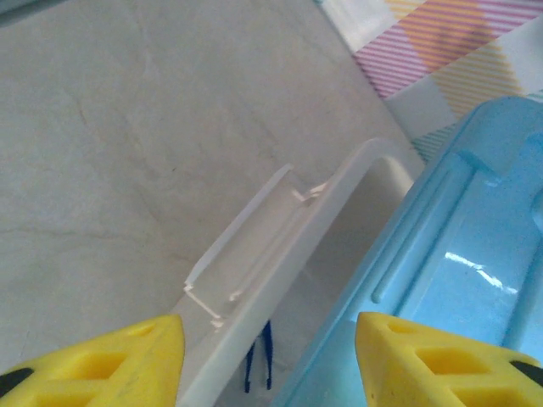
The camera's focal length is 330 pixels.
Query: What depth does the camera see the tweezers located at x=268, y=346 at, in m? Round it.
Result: 0.33 metres
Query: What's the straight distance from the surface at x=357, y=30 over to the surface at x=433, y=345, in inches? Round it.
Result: 21 inches
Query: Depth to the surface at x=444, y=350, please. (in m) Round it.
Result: 0.07 metres
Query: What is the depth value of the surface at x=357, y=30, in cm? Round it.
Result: 49 centimetres
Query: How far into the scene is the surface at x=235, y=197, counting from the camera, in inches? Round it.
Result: 14 inches
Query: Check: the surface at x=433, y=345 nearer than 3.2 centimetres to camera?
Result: nope
